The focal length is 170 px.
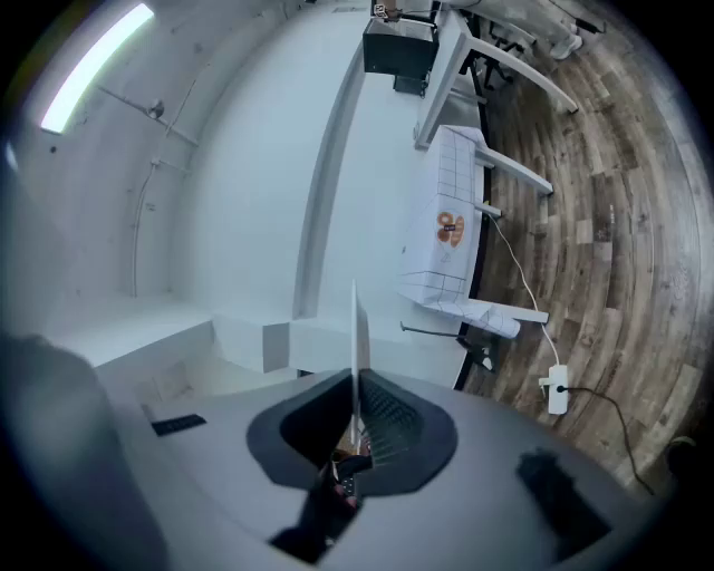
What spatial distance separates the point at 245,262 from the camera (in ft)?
3.448

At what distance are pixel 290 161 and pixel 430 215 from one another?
3.378 ft

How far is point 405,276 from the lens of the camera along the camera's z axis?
0.814 m

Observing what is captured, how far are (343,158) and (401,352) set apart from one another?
1.413 meters

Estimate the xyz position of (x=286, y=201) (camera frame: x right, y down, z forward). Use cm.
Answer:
(-47.8, -54.1, 99.0)

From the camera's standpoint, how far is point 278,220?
100.5 centimetres

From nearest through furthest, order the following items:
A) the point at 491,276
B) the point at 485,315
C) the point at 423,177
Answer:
the point at 485,315 < the point at 423,177 < the point at 491,276

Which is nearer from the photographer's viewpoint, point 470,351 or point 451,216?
point 451,216

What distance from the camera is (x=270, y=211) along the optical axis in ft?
3.297

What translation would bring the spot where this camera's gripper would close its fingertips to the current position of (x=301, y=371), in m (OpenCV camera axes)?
(-0.413, 0.598, 1.011)

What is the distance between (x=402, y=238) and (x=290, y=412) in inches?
44.66

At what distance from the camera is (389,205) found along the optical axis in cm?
106.2

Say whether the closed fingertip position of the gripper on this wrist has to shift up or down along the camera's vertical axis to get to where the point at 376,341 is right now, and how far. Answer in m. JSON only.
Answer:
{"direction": "down", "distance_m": 0.323}

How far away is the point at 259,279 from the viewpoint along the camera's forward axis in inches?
41.40

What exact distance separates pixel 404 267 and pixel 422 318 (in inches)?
18.57

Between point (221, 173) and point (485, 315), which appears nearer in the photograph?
point (485, 315)

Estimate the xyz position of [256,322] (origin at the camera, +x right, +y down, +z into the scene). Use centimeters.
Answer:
(-64.2, 24.6, 94.0)

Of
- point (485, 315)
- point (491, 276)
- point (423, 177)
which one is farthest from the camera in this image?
point (491, 276)

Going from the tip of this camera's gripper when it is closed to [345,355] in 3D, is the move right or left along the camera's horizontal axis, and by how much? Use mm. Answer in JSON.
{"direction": "left", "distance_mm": 83}

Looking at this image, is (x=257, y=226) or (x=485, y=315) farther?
(x=257, y=226)

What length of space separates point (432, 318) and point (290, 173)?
4.612ft

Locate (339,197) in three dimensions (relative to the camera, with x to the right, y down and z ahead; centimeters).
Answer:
(-13.2, -59.0, 107.9)

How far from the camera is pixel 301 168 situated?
0.962 metres

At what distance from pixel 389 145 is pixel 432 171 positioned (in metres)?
0.698

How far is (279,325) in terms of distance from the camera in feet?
3.260

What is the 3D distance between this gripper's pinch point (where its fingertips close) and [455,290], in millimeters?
497

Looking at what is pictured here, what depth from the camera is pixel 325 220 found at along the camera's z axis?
110.3cm
